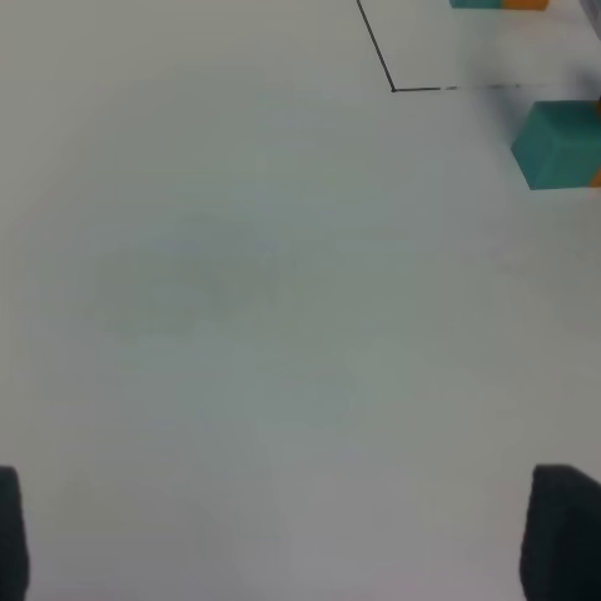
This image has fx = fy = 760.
The teal block near (x=562, y=144) lies roughly 41 cm from the fingertips.
